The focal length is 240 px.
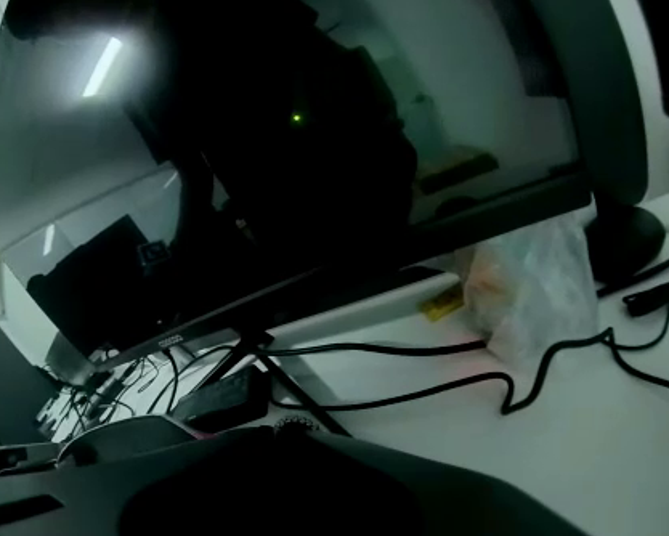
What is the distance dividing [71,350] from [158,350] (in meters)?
0.803

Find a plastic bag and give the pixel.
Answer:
[527,283]

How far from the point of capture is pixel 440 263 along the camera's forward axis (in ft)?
0.613

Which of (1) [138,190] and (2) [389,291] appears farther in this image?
(2) [389,291]

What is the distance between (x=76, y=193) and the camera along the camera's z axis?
0.384 ft

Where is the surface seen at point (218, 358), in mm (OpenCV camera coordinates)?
(-168, 132, 312)

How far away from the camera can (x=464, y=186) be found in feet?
0.320

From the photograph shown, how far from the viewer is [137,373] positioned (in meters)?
0.433

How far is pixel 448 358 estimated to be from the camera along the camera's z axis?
17.2cm

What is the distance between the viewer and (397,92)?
3.34 inches

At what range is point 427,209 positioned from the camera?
10.4 cm

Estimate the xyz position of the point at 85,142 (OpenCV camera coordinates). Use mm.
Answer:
(-146, -88, 97)

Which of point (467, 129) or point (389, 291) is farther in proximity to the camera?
point (389, 291)

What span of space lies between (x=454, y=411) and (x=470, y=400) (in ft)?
0.042

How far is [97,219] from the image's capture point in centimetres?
12.6

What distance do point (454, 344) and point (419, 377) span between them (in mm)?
39

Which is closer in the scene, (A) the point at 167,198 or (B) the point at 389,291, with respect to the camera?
(A) the point at 167,198
